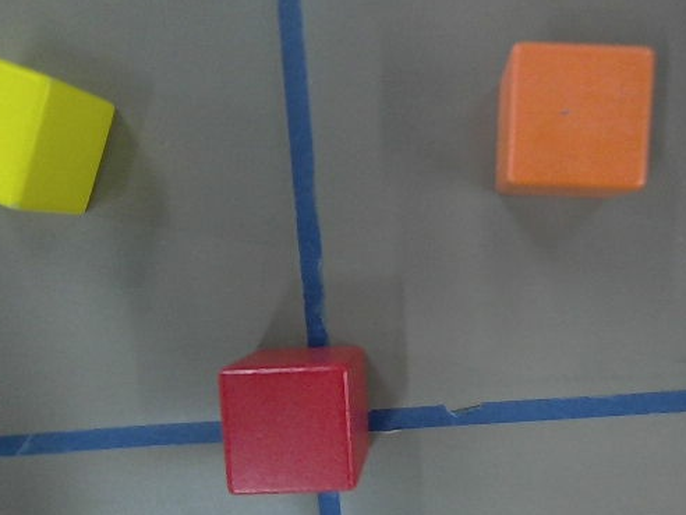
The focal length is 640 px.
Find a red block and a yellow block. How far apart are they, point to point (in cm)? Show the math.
Red block: pixel (294, 402), depth ≈ 23.7 cm
Yellow block: pixel (43, 127), depth ≈ 23.2 cm
Offset in the image plane ≈ 13.4 cm
Depth offset = 23.7 − 23.2 = 0.5 cm
Distance = √(offset in the image plane² + depth offset²) = √(13.4² + 0.5²) = 13.4 cm
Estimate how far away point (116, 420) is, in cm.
29.1
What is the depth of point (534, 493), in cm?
29.2
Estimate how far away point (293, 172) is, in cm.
27.7
